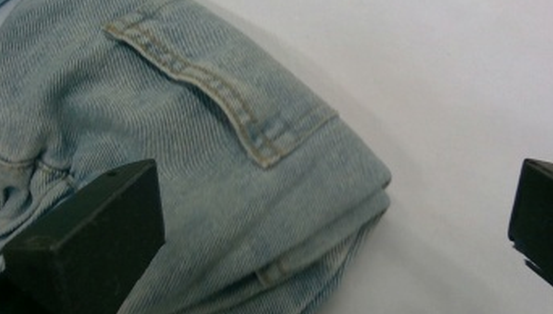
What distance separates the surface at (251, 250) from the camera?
11.6 cm
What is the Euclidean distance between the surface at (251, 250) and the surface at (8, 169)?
10.0 cm
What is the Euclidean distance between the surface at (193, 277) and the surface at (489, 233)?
12.2 cm
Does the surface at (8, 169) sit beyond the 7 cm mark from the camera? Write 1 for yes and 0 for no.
1
